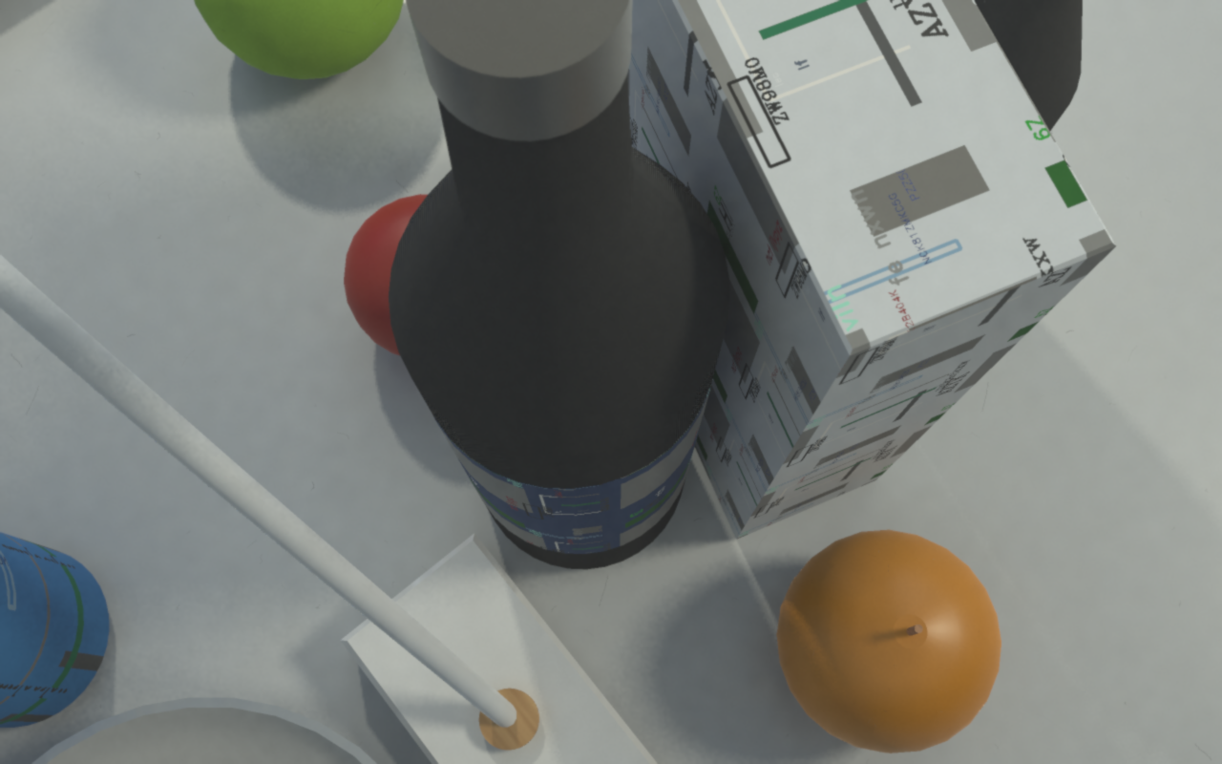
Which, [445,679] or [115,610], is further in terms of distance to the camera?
[115,610]

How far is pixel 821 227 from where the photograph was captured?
230 mm

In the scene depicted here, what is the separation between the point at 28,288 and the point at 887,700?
261 millimetres

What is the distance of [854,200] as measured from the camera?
0.760 feet

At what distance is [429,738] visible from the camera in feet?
1.293

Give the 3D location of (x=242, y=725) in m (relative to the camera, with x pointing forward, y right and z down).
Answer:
(0.386, -0.119, 0.111)

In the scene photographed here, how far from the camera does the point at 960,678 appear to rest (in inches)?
14.33

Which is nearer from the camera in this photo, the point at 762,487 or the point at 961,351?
the point at 961,351

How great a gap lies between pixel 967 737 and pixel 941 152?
0.840 ft

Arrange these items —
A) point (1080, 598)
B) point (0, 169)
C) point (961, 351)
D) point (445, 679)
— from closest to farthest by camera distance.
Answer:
point (961, 351), point (445, 679), point (1080, 598), point (0, 169)

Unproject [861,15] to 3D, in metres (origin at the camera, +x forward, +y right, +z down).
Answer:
(0.243, 0.051, -0.074)

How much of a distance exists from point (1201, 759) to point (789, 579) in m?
0.153

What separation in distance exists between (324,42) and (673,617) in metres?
0.246

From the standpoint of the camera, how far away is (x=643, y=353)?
239 mm

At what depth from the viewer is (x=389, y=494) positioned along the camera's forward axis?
0.443m

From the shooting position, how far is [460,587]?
408 mm

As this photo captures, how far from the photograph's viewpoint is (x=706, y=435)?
1.348ft
